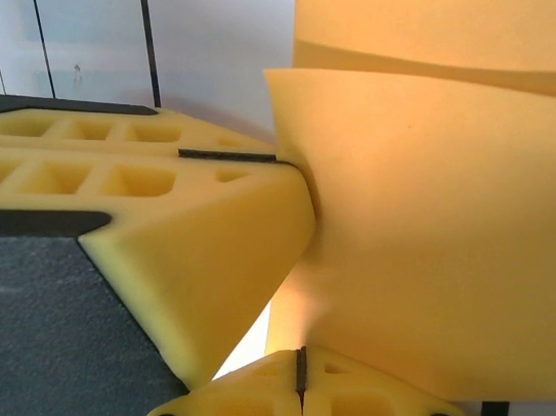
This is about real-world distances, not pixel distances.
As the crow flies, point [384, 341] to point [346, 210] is 0.026 m.
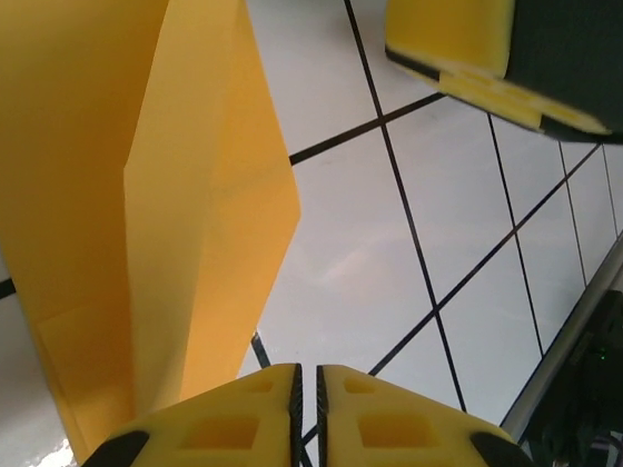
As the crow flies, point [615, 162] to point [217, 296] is 0.452 m.
